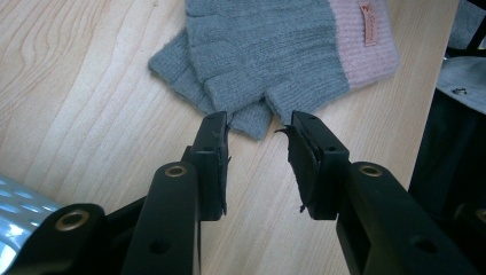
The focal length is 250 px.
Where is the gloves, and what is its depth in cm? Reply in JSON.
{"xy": [269, 52], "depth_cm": 17.0}
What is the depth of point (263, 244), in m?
0.157
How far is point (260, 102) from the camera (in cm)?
17.6
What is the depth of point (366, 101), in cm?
19.8
